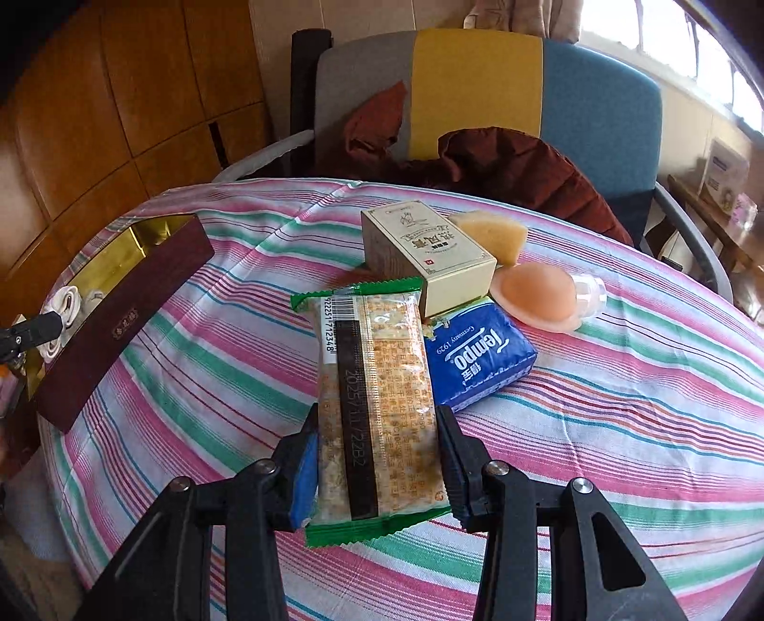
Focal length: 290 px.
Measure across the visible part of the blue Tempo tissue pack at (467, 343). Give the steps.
Real size ≈ 5.2 cm
Edge pixels: (451, 313), (494, 393)
Size in pixels = √((494 − 451)² + (393 − 313)²) = 91 px
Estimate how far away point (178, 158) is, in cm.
82.2
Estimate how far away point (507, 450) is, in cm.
14.0
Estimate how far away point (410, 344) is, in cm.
11.9
